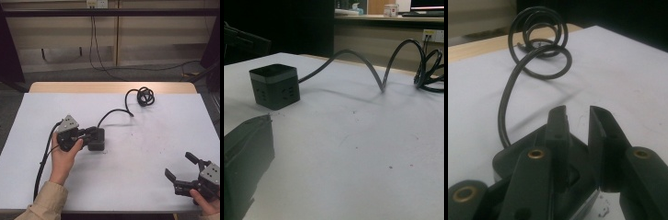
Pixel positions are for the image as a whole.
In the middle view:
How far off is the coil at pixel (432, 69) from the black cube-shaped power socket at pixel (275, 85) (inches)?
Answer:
11.5
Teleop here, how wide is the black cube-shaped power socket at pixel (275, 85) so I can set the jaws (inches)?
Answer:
2.9
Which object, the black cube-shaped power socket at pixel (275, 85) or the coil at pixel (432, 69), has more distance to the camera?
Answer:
coil
